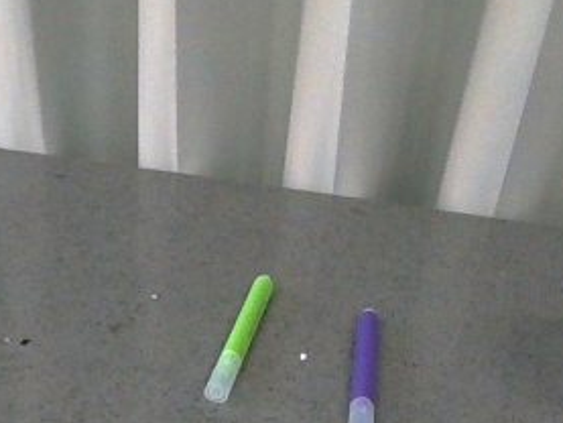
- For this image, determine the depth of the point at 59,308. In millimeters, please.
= 566
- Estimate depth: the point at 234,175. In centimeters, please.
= 79.7
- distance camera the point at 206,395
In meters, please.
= 0.504
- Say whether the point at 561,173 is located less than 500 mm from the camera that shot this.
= no
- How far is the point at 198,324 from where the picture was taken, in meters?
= 0.567
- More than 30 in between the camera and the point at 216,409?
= no
